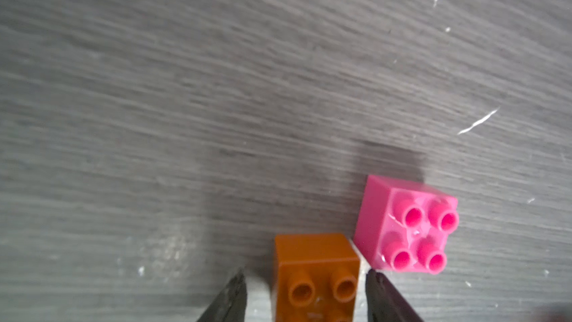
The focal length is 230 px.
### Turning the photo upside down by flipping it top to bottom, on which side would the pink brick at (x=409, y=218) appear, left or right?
right

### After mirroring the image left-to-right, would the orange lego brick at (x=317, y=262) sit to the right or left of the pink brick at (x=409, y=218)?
right

